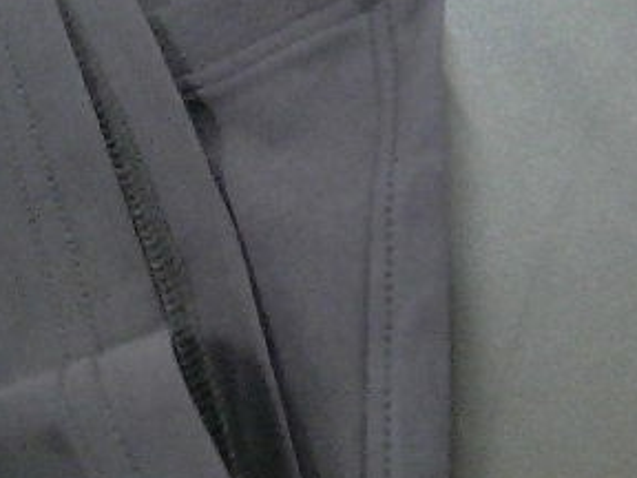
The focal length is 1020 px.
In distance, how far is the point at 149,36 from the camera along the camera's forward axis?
22.2 cm

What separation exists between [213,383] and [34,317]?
1.68 inches

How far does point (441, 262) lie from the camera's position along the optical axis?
0.207m

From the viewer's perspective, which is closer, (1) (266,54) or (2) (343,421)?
(2) (343,421)

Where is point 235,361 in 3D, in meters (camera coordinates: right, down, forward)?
(-0.017, 0.025, 0.205)

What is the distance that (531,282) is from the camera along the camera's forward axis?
0.211m

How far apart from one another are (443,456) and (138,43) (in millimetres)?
108

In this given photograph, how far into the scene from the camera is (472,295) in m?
0.212

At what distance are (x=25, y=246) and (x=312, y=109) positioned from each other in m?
0.068

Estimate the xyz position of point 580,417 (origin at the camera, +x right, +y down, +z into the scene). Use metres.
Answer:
(0.052, 0.036, 0.206)

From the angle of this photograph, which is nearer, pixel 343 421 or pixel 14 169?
pixel 343 421

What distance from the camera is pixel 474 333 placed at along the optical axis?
21.1 centimetres

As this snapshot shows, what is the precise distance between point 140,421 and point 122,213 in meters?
0.044

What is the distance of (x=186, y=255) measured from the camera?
0.211 metres

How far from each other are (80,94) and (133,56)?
0.046ft

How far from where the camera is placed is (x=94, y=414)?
0.207m

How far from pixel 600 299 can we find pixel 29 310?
0.390ft

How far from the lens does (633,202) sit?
210 mm

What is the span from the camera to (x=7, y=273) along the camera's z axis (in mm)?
218

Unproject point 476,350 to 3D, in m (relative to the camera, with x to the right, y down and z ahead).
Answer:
(0.032, 0.023, 0.211)

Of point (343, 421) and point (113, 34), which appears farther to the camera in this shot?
point (113, 34)
